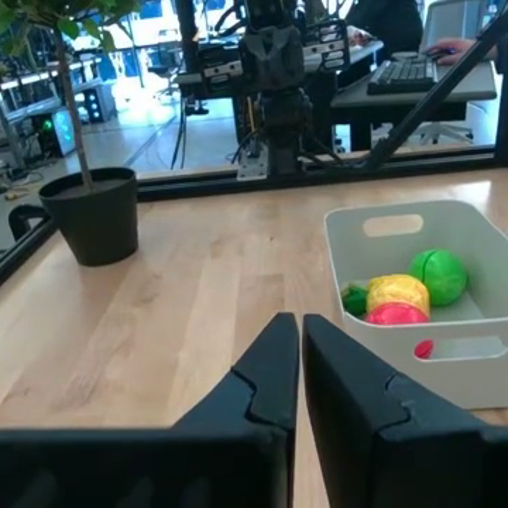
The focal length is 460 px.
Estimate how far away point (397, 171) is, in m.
0.751
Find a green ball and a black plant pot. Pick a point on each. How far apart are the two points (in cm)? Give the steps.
Green ball: pixel (436, 267), depth: about 39.8 cm
Black plant pot: pixel (95, 216), depth: about 53.4 cm
Difference across the image: about 35.2 cm
Depth difference = 53.4 - 39.8 = 13.6 cm
Distance = sqrt(difference across the image^2 + depth difference^2) = sqrt(35.2^2 + 13.6^2) = 37.7 cm
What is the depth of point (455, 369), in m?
0.289
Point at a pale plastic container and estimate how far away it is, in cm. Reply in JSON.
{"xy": [490, 333], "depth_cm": 27.1}
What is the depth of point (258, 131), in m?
0.738
